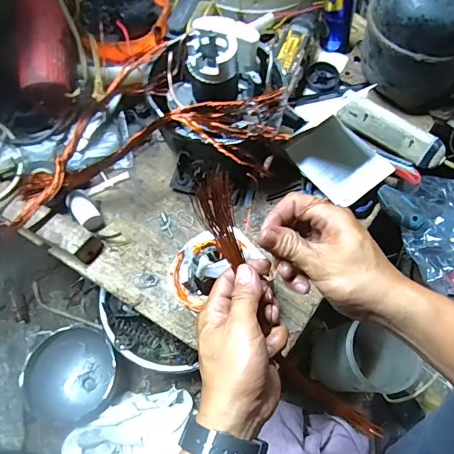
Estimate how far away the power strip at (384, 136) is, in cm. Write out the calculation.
Opposite edges: (343, 105), (445, 159)
Actual size ≈ 17.5 cm
Apparent size = √((445 - 343)² + (159 - 105)²) = 115 px
Focal length ≈ 410 px
Distance from the camera = focal length × actual size / apparent size = 410 × 17.5 / 115 = 62.4 cm
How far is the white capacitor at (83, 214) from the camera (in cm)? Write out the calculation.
Opposite edges: (71, 193), (99, 231)
Actual size ≈ 6.7 cm
Apparent size = √((99 - 71)² + (231 - 193)²) = 47 px
Distance from the camera = focal length × actual size / apparent size = 410 × 6.7 / 47 = 58.4 cm
